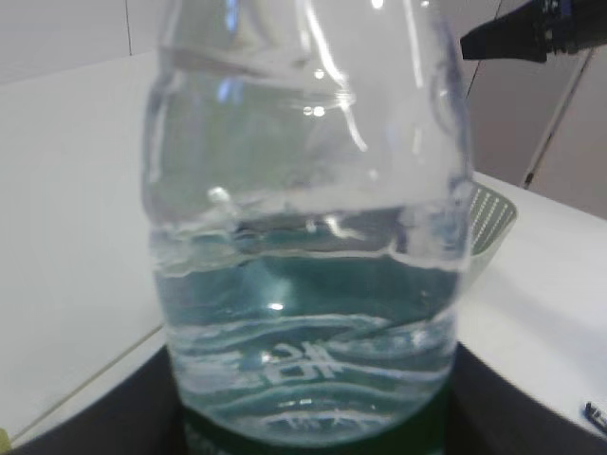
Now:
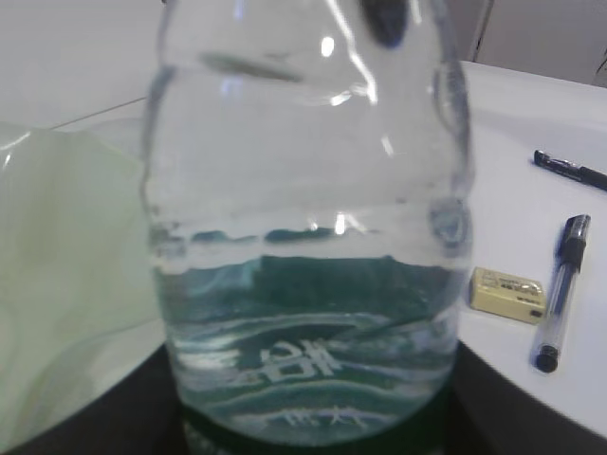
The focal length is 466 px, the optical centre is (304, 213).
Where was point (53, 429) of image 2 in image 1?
on the gripper
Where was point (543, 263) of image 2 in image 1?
out of view
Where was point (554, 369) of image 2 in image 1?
out of view
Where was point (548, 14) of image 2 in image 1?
out of view
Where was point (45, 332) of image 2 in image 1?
out of view
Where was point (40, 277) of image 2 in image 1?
out of view
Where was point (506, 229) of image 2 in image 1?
out of view
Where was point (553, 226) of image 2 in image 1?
out of view
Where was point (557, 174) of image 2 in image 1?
out of view
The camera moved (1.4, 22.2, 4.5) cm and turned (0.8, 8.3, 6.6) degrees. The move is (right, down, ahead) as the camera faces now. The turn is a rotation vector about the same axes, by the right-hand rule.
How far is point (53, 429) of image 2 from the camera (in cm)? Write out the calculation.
Same point in image 1: it moves with the camera, so can't triangulate
Depth ≈ 6.7 cm
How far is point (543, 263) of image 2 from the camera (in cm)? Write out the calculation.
Same point in image 1: out of view, so can't triangulate
Depth ≈ 29.3 cm
